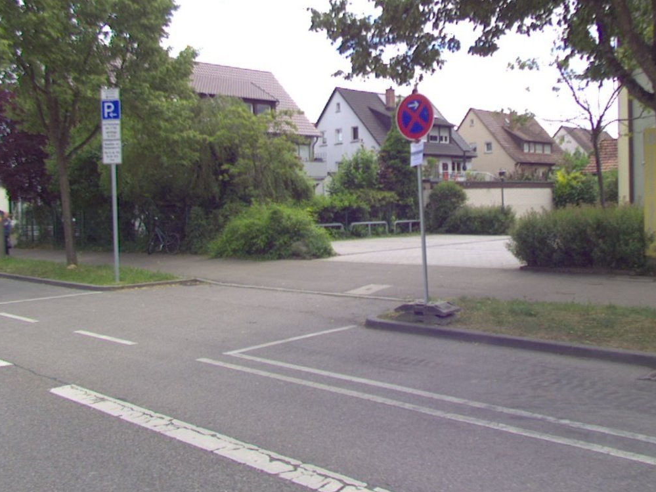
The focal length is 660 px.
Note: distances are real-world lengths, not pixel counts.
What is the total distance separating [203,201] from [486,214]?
1107 cm

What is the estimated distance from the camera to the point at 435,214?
27.7m

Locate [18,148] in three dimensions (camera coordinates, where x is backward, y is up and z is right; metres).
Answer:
(-26.75, 3.81, -12.43)

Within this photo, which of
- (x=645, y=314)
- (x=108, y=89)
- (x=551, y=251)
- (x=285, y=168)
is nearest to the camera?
(x=645, y=314)

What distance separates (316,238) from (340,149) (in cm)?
3739

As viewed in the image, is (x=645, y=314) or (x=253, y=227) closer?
(x=645, y=314)

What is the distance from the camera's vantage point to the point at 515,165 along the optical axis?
207ft

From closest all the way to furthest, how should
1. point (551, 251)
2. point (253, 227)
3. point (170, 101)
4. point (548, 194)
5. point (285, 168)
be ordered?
point (551, 251) → point (253, 227) → point (170, 101) → point (285, 168) → point (548, 194)

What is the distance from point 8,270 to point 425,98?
15203 mm

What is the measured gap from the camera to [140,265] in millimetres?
19241

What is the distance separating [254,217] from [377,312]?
30.7 ft

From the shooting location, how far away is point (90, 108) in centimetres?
1978

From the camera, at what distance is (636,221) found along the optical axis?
37.6ft

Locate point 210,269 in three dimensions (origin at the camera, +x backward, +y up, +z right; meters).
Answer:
(-16.84, -0.57, -2.97)

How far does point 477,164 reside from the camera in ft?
217

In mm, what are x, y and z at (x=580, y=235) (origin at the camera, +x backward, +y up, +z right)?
(-11743, 187, 4599)

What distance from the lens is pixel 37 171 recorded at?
27.3 meters

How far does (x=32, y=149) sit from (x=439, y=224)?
56.3ft

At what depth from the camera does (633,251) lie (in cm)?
1117

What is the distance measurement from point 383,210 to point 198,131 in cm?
978

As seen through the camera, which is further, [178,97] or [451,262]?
[178,97]

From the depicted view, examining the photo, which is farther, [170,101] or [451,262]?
[170,101]

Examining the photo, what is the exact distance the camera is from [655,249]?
11.1 m
